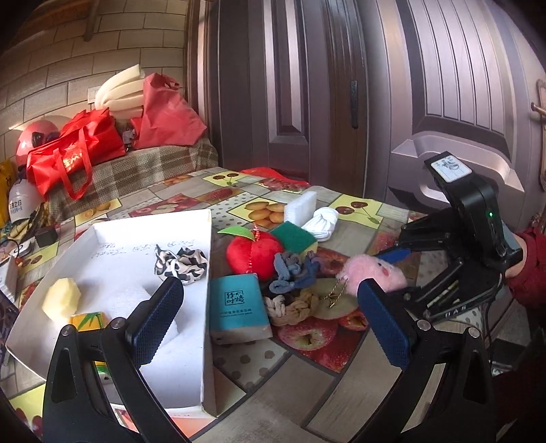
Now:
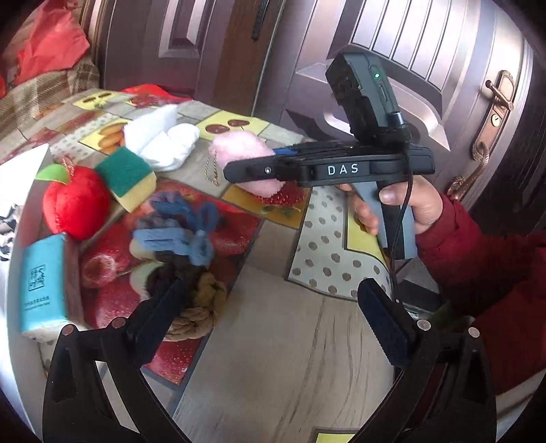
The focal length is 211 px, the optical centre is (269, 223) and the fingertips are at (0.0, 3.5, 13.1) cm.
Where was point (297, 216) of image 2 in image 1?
[413, 271]
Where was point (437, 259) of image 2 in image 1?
[523, 293]
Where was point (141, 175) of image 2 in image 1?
[309, 242]
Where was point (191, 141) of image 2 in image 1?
[335, 221]
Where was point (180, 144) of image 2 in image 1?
[330, 223]
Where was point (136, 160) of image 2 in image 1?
[303, 232]
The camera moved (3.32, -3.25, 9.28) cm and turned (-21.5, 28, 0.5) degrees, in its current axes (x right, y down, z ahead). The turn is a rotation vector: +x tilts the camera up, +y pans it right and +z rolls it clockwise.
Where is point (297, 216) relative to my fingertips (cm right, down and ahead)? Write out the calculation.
Same point in image 1: (413, 271)
Lens distortion: too large to triangulate
Estimated depth ~ 21.4 cm
Right of the camera = (x - centre x) * depth / focal length = (297 - 269) * 21.4 / 211 = 2.8 cm
Down from the camera = (y - centre y) * depth / focal length = (216 - 223) * 21.4 / 211 = -0.7 cm
Offset = (right, down, depth) - fingertips = (2.8, -0.7, 21.4) - (0.0, 3.5, 13.1) = (2.8, -4.2, 8.3) cm
If I closed now, would that point be between the fingertips? no
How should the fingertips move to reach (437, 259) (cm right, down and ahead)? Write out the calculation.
Same point in image 1: (523, 293)
Lens distortion: too large to triangulate
Estimated depth ~ 19.6 cm
Right of the camera ~ 20.8 cm
Down from the camera ~ 4.5 cm
Offset = (right, down, depth) - fingertips = (20.8, 4.5, 19.6) - (0.0, 3.5, 13.1) = (20.8, 1.0, 6.5) cm
If I closed now, would that point be between the fingertips? no
